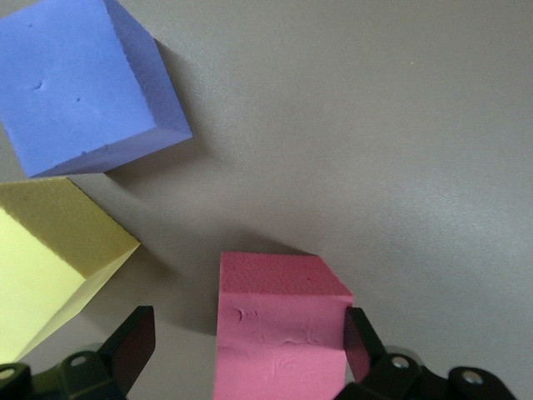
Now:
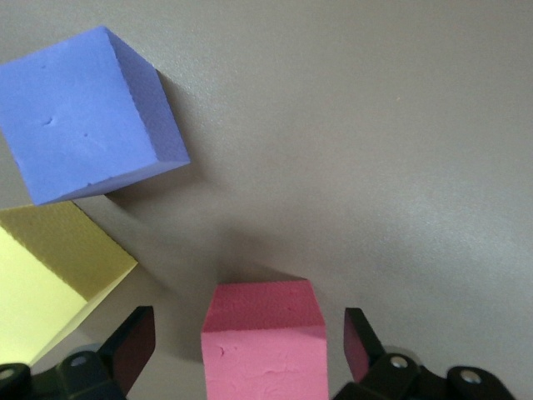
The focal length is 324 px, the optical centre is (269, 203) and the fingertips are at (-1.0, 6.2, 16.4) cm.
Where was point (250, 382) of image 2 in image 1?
[266, 352]
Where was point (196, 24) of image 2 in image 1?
out of view
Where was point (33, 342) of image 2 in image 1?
[32, 322]
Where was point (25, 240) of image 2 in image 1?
[19, 215]
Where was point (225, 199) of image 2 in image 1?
[230, 175]
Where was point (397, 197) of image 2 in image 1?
[411, 169]
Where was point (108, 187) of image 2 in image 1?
[107, 161]
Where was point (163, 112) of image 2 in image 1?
[162, 80]
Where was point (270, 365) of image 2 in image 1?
[289, 335]
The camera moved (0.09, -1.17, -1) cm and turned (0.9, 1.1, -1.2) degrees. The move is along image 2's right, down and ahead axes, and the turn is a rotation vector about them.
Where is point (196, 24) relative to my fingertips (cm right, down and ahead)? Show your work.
Same point in image 1: out of view, so can't triangulate
Depth by eye ≈ 18.9 cm
Right of the camera ≈ -4.3 cm
Down from the camera ≈ -10.6 cm
From the fingertips = (right, down, depth) − fingertips = (-4.3, -10.6, 18.9) − (-1.0, 6.2, 16.4) = (-3.3, -16.8, 2.5) cm
Would the fingertips close on that exact spot? no
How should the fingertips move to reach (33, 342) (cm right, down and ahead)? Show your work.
Same point in image 1: (32, 322)
Lens distortion: small
Corrected for the turn = (32, 322) rotated by (-0.9, -1.1, 1.2) degrees = (18, 324)
Disparity in y = 324 − 342 = -18 px
Pixels from centre = 324 − 203 = 121 px
Depth = (focal length × move down − pixels from centre × move ahead) ÷ disparity = (324 × (-1.17) − 121 × (-1)) ÷ (-18) = (-379.08 − (-121)) ÷ (-18) = -258.08 ÷ (-18) = 14.3 cm
Right of the camera = (x − centre x) × depth ÷ focal length = (33 − 269) × 14.3 ÷ 324 = -10.4 cm
Down from the camera = (y − centre y) × depth ÷ focal length = (342 − 203) × 14.3 ÷ 324 = 6.1 cm
From the fingertips = (right, down, depth) − fingertips = (-10.4, 6.1, 14.3) − (-1.0, 6.2, 16.4) = (-9.4, -0.1, -2.1) cm
Would the fingertips close on that exact spot? no
